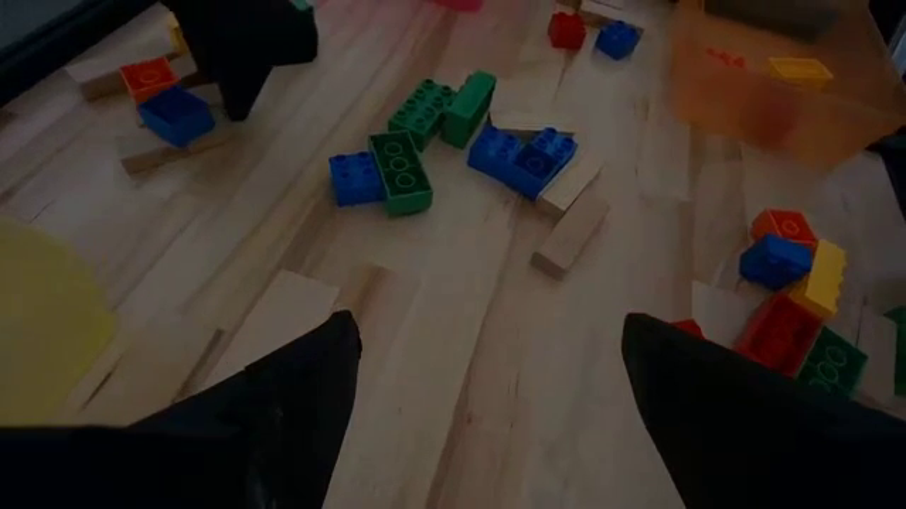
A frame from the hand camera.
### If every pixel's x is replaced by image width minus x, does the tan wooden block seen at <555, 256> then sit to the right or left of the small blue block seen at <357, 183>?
Left

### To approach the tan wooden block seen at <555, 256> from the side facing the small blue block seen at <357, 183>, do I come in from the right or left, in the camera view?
Left

